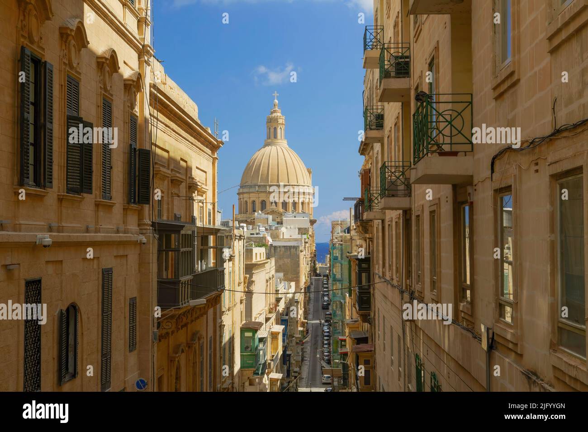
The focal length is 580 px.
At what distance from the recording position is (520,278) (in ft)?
21.7

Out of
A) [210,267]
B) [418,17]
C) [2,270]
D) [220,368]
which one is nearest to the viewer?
[2,270]

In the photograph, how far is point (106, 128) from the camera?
42.0 ft

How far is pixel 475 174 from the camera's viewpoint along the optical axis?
28.6ft

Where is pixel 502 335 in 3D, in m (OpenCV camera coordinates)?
(2.61, 1.50, 7.23)

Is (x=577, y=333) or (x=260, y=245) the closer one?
(x=577, y=333)

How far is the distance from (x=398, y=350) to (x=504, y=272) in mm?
11025

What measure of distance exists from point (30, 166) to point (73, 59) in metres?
2.72

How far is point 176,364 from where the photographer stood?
18750 mm

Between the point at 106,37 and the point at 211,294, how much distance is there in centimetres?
1064

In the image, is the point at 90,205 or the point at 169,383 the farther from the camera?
the point at 169,383

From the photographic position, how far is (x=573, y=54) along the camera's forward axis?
5180mm

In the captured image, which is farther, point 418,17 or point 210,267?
point 210,267

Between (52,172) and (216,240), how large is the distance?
13.8 m

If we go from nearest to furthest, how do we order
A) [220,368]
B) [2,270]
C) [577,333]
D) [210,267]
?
[577,333] → [2,270] → [210,267] → [220,368]

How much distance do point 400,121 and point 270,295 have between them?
38.2m

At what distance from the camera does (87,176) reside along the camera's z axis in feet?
37.8

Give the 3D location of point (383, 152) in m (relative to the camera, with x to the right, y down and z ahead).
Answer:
(3.47, -2.49, 22.50)

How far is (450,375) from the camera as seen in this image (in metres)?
10.4

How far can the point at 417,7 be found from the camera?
934cm

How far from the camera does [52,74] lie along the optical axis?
9.92 metres

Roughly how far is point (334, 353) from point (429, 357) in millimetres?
46227
